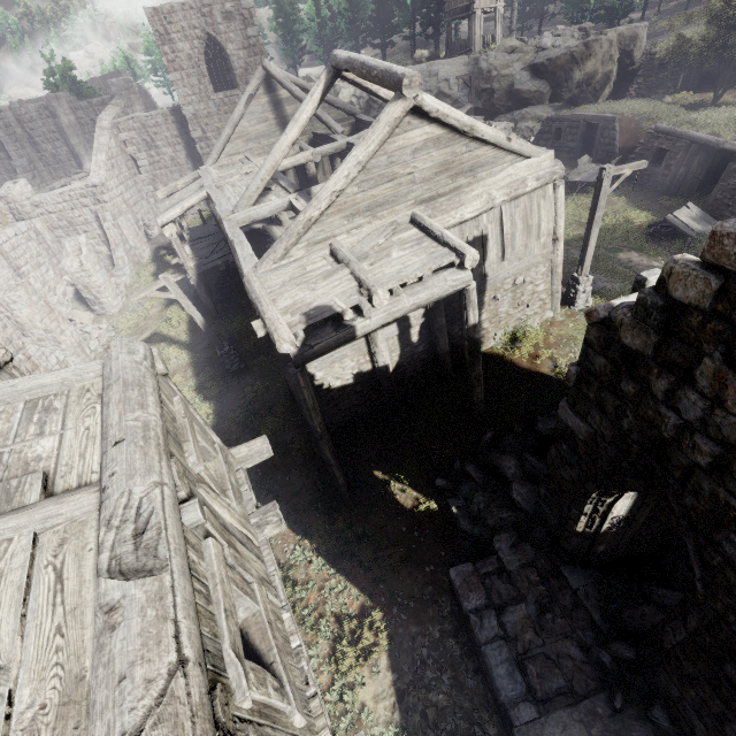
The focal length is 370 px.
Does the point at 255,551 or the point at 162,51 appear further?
the point at 162,51

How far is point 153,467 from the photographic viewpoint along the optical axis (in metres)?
3.11

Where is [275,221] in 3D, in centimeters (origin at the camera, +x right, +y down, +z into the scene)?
(-453, -717, 1800)

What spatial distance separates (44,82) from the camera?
31297 millimetres

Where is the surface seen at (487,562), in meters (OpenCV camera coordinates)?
(2.64, 4.32, 8.16)

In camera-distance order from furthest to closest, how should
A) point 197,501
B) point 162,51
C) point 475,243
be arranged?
point 162,51 → point 475,243 → point 197,501

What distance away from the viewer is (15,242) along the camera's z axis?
21.6m

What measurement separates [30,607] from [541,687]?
7768mm

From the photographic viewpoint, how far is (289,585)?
959 centimetres

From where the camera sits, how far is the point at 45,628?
2.40 metres

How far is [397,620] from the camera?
856cm

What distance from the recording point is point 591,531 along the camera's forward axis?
6.80 m

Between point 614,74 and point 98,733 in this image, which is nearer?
point 98,733

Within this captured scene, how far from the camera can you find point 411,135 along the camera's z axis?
27.3ft

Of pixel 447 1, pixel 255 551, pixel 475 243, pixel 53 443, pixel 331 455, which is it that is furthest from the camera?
pixel 447 1

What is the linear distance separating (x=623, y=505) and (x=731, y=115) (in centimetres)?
2185

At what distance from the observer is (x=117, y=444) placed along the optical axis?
3.22 metres

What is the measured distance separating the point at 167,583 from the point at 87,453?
2.07m

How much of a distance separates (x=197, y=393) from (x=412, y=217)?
11.6 meters

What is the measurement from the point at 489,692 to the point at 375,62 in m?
13.6

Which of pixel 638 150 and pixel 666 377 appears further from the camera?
pixel 638 150

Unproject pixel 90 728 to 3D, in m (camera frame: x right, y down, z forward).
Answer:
(-1.35, 1.75, 1.79)

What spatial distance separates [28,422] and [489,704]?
9185mm
